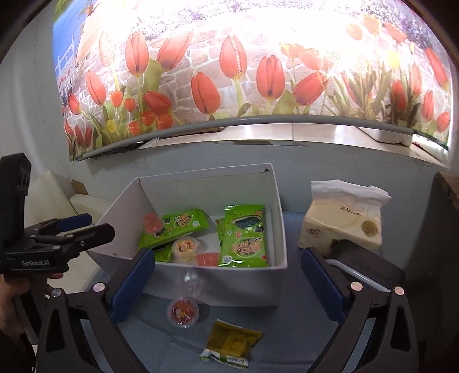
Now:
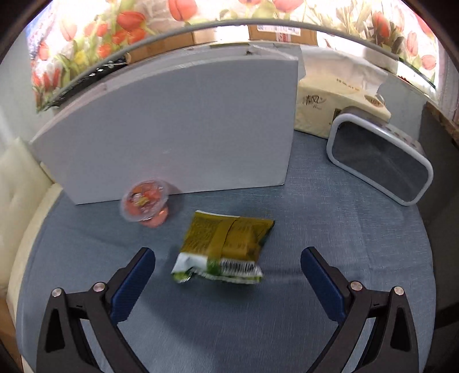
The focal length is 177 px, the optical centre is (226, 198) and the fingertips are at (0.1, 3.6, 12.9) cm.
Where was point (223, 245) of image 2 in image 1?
[229, 349]
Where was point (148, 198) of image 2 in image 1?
[186, 313]
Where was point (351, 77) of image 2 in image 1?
[354, 204]
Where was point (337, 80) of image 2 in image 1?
[341, 207]
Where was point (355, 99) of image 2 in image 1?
[351, 232]
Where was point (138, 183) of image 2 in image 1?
[179, 299]
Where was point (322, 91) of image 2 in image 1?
[323, 226]
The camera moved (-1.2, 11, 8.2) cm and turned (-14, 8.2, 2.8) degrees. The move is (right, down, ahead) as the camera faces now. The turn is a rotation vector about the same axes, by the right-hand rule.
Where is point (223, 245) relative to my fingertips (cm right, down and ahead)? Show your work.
Same point in image 1: (229, 349)
Lens distortion: too large to triangulate
Depth ≈ 11.6 cm
Right of the camera = (x - centre x) * depth / focal length = (223 - 226) * 11.6 / 177 = -0.2 cm
Down from the camera = (y - centre y) * depth / focal length = (245 - 198) * 11.6 / 177 = 3.1 cm
From the fingertips = (right, down, depth) - fingertips = (-0.2, 3.1, 11.6) - (0.1, 3.6, 12.9) = (-0.3, -0.5, -1.3) cm
Between the fingers? yes
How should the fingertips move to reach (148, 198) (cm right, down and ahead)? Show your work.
Same point in image 1: (186, 313)
Lens distortion: too large to triangulate
Depth ≈ 14.2 cm
Right of the camera ≈ -6.7 cm
Down from the camera ≈ 0.0 cm
From the fingertips = (right, down, depth) - fingertips = (-6.7, 0.0, 14.2) - (0.1, 3.6, 12.9) = (-6.8, -3.6, 1.3) cm
Between the fingers? no
